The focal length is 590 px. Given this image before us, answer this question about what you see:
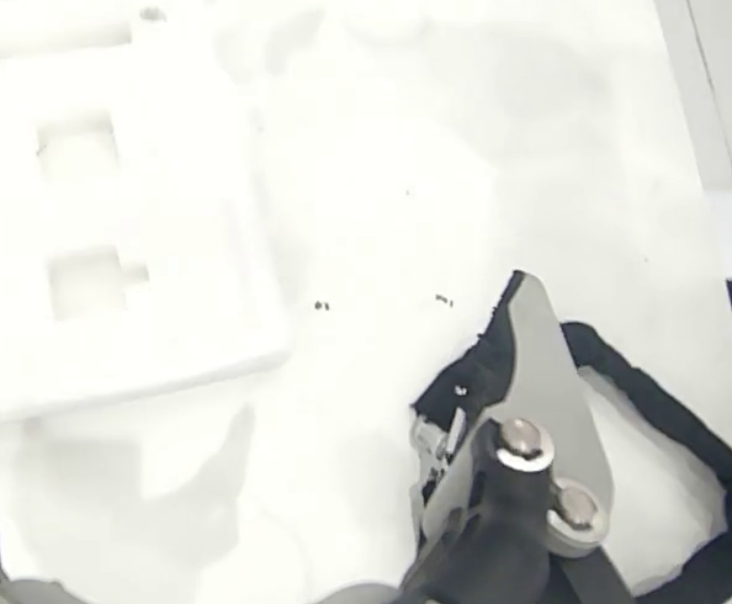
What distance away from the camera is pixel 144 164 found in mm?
339

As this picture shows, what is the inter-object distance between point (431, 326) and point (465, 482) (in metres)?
0.31

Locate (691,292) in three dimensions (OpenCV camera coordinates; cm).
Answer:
(22.0, -0.8, 46.9)

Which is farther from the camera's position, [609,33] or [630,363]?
[609,33]

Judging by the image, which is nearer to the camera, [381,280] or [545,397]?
[545,397]

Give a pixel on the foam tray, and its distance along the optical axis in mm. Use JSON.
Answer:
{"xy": [90, 181], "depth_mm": 327}

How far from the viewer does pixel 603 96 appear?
0.50 metres

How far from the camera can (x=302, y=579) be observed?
0.33 metres

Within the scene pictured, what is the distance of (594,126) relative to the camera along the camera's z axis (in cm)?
49.2

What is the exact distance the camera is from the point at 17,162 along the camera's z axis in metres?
0.32

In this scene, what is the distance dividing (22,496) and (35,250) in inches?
5.36

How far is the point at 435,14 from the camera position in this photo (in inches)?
19.01

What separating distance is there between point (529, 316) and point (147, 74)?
0.33 metres

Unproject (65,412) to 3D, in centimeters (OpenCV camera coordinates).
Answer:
(-15.5, 6.0, 29.0)

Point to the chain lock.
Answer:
[690,448]

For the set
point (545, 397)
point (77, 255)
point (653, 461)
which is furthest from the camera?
point (653, 461)

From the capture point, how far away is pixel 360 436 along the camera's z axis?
1.199ft

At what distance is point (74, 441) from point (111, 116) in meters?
0.20

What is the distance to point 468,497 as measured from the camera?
0.09 meters
